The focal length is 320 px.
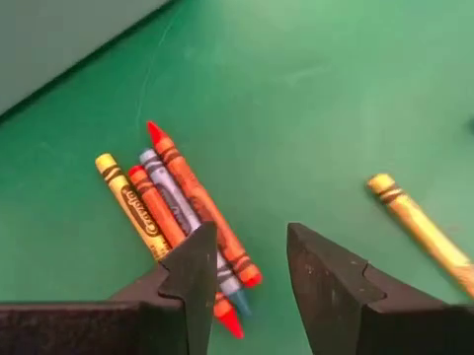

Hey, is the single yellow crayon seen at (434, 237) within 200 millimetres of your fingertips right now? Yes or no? yes
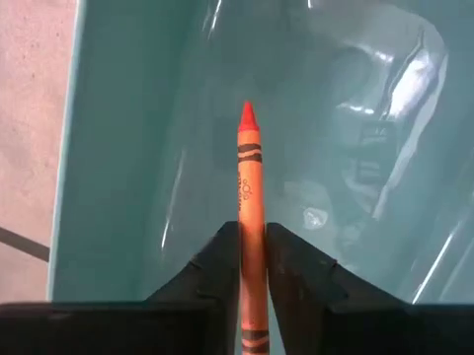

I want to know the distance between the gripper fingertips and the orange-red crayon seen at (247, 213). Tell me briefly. It measures 10 millimetres.
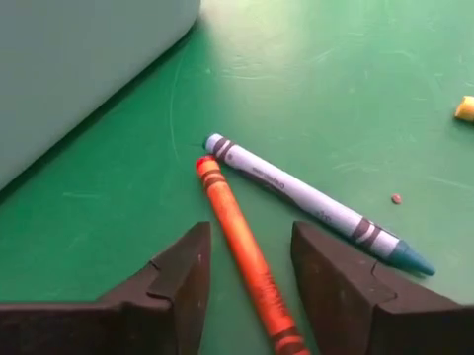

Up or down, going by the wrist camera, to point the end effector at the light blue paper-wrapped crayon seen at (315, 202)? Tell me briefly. Up, toward the light blue paper-wrapped crayon seen at (315, 202).
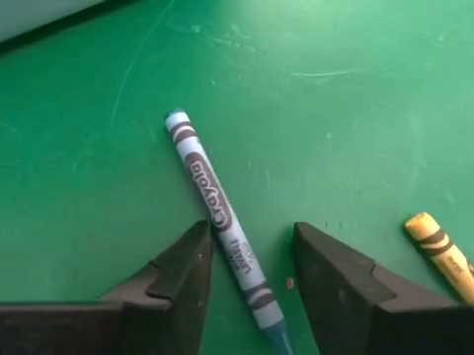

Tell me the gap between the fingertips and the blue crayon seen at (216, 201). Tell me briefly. Roughly 19 millimetres.
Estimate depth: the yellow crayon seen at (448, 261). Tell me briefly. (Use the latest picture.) Depth: 96 millimetres.
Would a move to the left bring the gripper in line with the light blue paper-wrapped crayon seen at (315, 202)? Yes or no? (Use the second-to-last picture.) no
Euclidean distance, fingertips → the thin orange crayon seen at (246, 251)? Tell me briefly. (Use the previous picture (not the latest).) Something like 10 millimetres.
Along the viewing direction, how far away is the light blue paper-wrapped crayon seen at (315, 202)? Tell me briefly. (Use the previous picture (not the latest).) Looks like 105 millimetres.
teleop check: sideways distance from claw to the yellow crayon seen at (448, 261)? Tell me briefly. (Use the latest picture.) Maybe 58 millimetres right.
